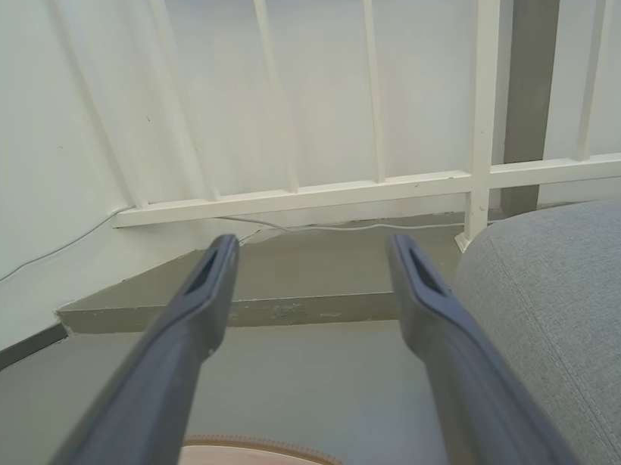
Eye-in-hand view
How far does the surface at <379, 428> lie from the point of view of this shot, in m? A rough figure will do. 0.60 metres
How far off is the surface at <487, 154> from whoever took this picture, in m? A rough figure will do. 0.75 metres
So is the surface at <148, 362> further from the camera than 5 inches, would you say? no
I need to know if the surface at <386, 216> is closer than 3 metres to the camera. yes
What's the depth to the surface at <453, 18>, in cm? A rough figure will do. 84 centimetres
